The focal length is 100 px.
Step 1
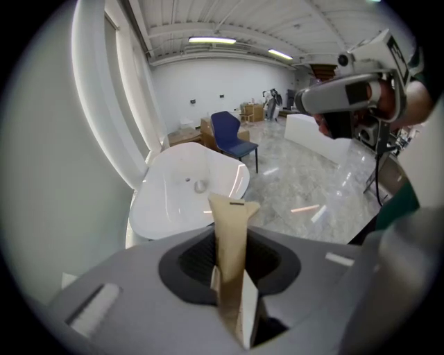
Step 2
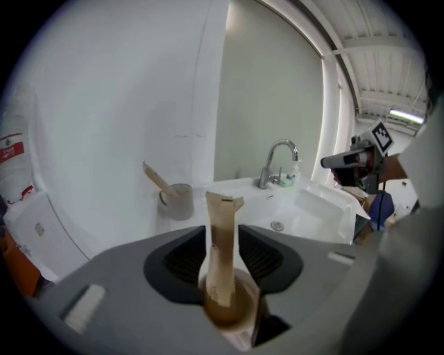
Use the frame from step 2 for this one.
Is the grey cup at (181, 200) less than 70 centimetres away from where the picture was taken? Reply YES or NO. YES
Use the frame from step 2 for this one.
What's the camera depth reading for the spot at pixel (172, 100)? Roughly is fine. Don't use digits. twenty-nine centimetres
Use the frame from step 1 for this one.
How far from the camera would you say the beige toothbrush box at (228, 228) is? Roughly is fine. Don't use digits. nine centimetres
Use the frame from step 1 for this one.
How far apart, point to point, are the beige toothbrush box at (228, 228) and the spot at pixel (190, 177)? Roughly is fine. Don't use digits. one hundred three centimetres
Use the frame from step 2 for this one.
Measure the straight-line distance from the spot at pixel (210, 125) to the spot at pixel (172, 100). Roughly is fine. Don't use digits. sixteen centimetres
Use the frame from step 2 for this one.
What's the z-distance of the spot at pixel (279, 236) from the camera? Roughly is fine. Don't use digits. seven centimetres
